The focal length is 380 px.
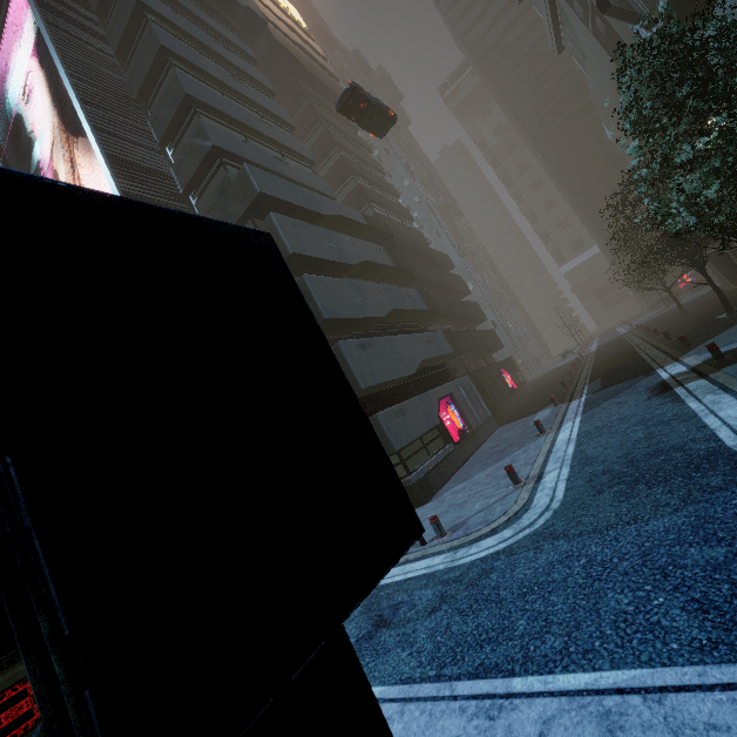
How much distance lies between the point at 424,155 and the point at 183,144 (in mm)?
70272

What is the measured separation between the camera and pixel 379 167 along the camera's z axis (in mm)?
38237

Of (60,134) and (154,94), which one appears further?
(60,134)

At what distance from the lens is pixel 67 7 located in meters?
18.2

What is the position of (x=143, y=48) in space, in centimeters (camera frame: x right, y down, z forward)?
(-1073, -1529, 1789)

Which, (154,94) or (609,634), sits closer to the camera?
(609,634)

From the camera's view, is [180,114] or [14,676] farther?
[180,114]

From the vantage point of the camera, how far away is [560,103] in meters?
61.0

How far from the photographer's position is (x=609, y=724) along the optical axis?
2944 millimetres

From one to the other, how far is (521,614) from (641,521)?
224 centimetres

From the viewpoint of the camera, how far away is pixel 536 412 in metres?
19.6

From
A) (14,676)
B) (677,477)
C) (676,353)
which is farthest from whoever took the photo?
(676,353)

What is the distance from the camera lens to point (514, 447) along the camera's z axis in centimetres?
1414

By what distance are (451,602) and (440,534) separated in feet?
9.32

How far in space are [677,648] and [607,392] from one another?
14.1m

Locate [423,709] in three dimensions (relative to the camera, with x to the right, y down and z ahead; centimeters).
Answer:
(59, 369, 408)

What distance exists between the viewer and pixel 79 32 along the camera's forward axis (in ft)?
58.9

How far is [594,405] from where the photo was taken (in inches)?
563

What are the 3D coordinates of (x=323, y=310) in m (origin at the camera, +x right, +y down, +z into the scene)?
(-1.70, -2.20, 14.11)

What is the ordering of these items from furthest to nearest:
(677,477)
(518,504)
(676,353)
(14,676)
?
(676,353), (518,504), (677,477), (14,676)

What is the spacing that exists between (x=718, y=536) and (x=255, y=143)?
23.2m

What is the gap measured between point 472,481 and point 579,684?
9229 millimetres

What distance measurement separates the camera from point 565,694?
3.38 metres
